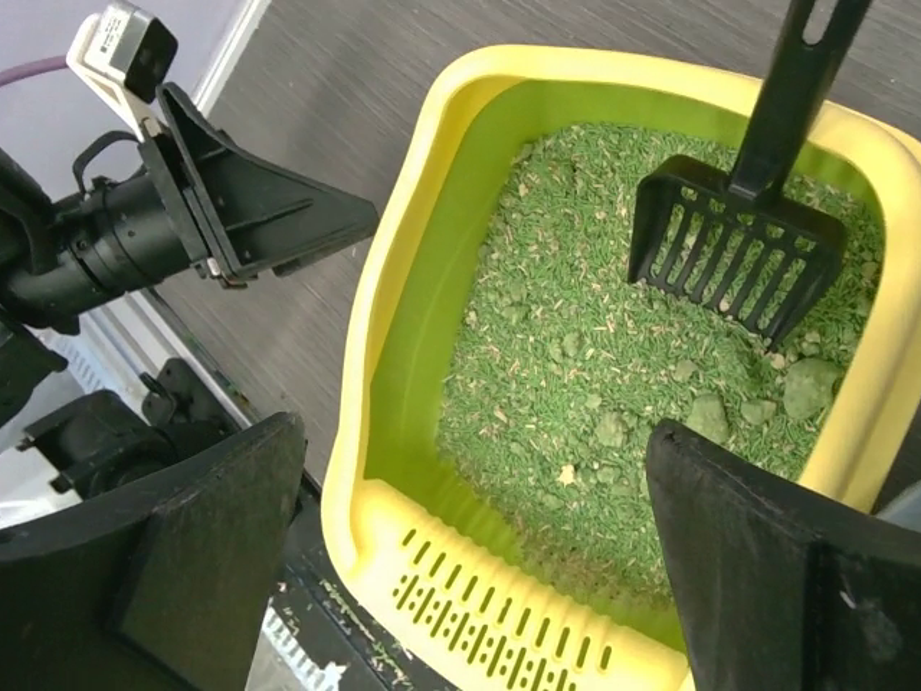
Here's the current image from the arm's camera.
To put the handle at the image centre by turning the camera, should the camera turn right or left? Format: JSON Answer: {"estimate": "right"}
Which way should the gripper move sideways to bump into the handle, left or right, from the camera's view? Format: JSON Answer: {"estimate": "right"}
